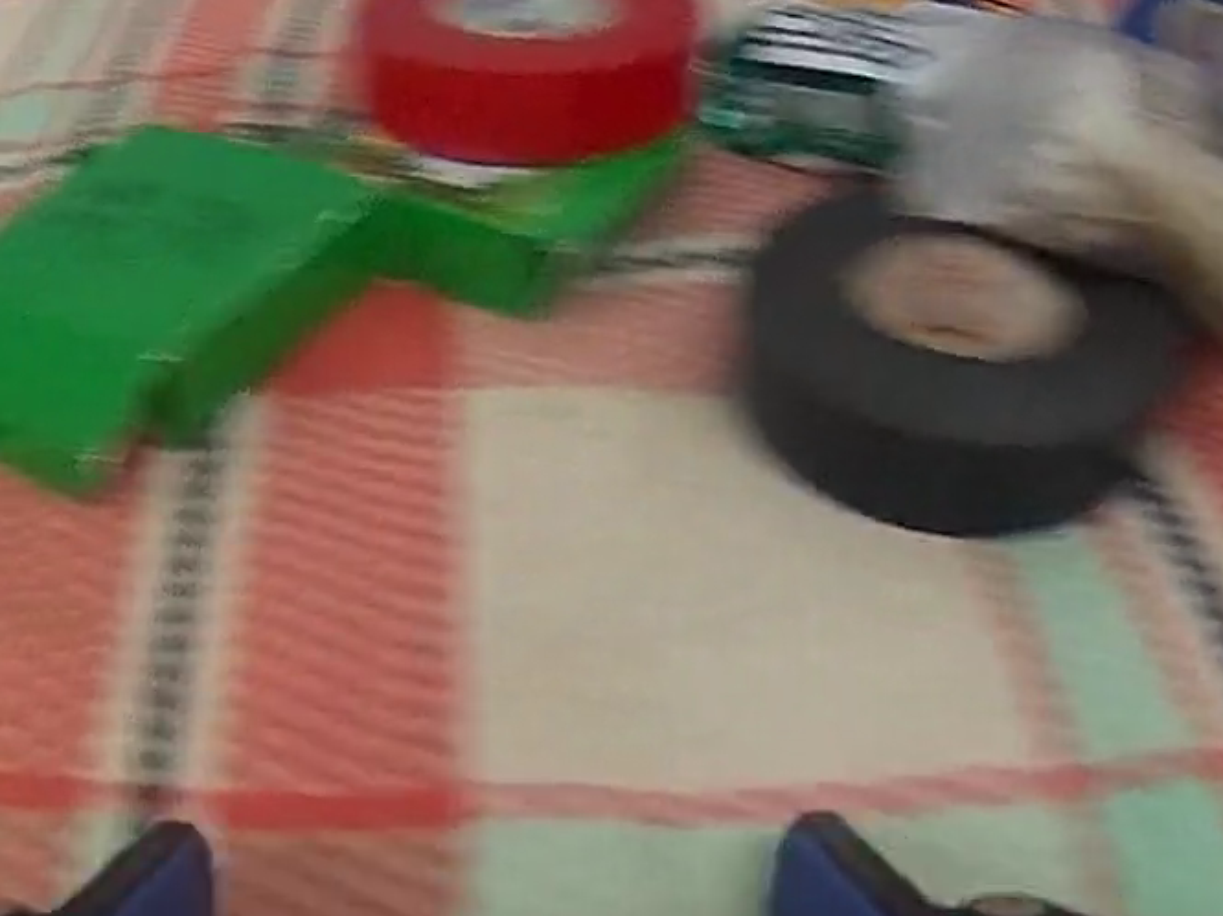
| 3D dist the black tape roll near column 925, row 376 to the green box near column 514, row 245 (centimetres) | 7.8 |
